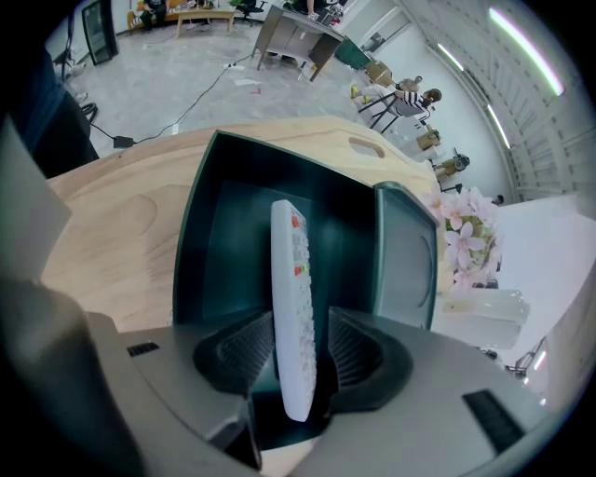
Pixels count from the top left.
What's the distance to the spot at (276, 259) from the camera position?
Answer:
9.3 cm
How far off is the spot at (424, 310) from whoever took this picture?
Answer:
13.1 cm
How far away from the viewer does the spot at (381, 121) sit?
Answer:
178.3 cm
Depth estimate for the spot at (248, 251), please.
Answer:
11.9 cm
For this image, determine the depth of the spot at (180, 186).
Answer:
9.9 cm
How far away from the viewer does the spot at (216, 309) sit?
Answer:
10.2 cm
